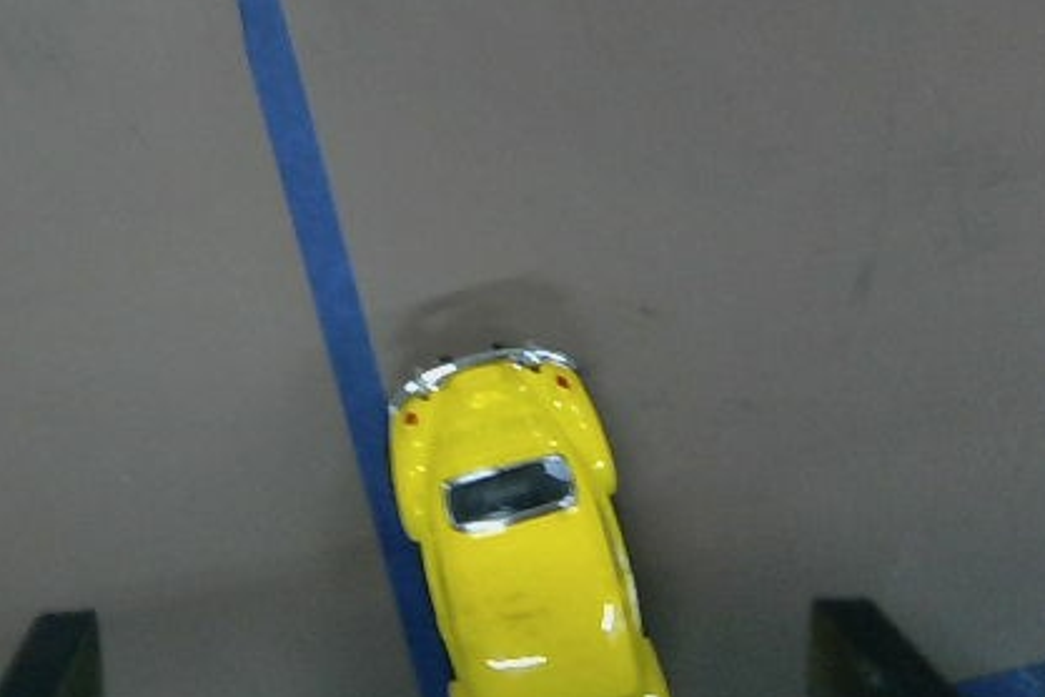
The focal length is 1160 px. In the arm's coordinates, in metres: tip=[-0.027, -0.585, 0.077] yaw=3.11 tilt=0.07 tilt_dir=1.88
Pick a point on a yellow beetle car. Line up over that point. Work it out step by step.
Yellow beetle car: at (502, 475)
Going straight down, the gripper lands at: (418, 471)
Gap right in the image ≈ 0.016 m
Gap up in the image ≈ 0.000 m
Image right, in the arm's axes = (cos(yaw), sin(yaw)) = (cos(3.11), sin(3.11)) = (-1.000, 0.032)
Image up, in the arm's axes = (-sin(yaw), cos(yaw)) = (-0.032, -1.000)
Move = gap right × image right + gap up × image up = 0.016 × (-1.000, 0.032) + 0.000 × (-0.032, -1.000) = (-0.016, 0.001) m
New position = tip + move = (-0.027, -0.585) + (-0.016, 0.001) = (-0.043, -0.584) m
Length of the move = √((-0.016)² + 0.001²) = 0.016 m
Lined up before moving (within 0.02 m)? 0.016 < 0.02, so yes
